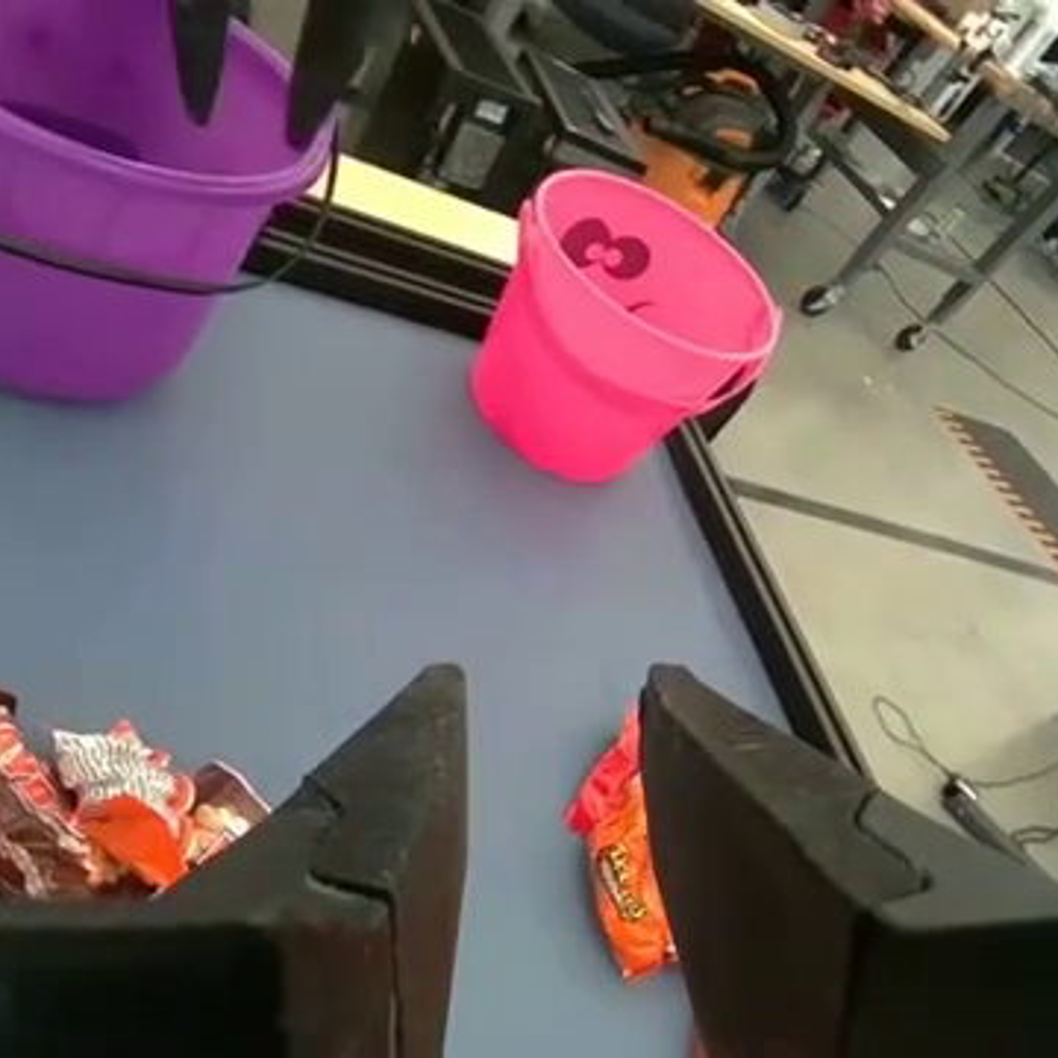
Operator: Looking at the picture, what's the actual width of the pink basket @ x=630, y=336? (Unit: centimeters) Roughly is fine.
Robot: 12 cm
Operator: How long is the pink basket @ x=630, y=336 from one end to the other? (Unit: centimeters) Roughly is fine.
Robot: 17 cm
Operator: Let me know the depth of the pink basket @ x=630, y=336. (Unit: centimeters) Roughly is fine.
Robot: 45 cm
